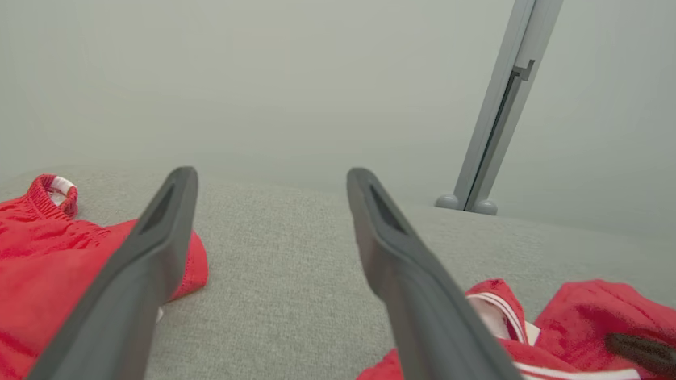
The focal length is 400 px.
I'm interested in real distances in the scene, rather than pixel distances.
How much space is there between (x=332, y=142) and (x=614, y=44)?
467 mm

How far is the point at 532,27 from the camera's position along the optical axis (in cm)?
63.7

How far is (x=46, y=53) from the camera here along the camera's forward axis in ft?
2.096

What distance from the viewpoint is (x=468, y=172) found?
755 millimetres

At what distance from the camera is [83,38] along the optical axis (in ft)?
2.057

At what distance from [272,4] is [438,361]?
2.113 feet

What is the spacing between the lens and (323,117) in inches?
27.48

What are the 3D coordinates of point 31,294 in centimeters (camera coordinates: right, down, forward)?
(-16.6, 5.8, 19.7)

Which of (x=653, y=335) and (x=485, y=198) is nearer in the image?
(x=653, y=335)

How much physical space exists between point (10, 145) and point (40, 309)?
76.7 cm

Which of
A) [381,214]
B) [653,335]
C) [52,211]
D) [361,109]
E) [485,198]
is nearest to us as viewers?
[381,214]

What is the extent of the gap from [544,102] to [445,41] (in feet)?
0.648

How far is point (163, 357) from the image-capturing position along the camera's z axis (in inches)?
9.14

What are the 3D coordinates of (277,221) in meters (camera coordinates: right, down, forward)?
(-0.058, 0.031, 0.381)

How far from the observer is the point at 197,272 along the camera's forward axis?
27.6cm

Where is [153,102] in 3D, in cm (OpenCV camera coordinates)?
(-34.0, -15.9, 68.5)

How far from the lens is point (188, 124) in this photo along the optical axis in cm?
70.5

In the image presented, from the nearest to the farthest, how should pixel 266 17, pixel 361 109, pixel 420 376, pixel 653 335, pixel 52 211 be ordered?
pixel 420 376
pixel 653 335
pixel 52 211
pixel 266 17
pixel 361 109

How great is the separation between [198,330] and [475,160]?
611mm

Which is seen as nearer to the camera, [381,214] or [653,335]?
[381,214]

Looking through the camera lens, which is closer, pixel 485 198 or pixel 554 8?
pixel 554 8

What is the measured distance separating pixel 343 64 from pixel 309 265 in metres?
0.427

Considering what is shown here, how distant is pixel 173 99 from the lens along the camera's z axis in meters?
0.682
